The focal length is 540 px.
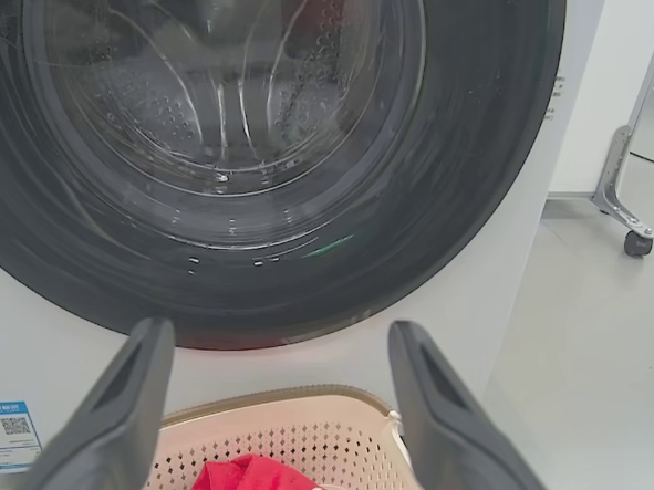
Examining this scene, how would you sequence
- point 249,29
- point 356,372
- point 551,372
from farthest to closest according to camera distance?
point 551,372 → point 356,372 → point 249,29

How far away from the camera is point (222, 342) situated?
0.467 metres

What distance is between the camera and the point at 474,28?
0.379m

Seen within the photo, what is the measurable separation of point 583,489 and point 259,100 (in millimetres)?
557

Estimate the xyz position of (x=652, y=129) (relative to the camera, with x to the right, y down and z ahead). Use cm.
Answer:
(110.5, -39.0, 189.3)

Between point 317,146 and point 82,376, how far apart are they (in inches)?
12.12

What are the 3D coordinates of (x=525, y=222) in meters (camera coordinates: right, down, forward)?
(0.180, -0.019, 0.504)

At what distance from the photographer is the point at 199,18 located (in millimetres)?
398

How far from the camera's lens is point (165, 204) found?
0.456 meters

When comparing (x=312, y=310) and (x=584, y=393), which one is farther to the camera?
(x=584, y=393)

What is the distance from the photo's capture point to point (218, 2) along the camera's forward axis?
0.394m

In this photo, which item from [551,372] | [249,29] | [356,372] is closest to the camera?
[249,29]

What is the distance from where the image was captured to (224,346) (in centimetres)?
47.2

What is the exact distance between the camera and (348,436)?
0.553m

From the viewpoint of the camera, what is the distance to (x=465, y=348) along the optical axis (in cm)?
57.4

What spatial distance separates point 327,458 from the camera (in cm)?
56.4

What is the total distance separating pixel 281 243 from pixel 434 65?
18.6cm

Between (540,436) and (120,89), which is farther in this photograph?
(540,436)

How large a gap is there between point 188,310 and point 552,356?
1.993 ft

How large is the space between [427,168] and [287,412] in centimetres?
27.7

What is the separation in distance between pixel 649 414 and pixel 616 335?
0.573 ft

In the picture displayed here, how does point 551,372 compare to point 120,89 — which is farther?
point 551,372

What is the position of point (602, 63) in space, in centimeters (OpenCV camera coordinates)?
(52.6, -34.6, 106.0)
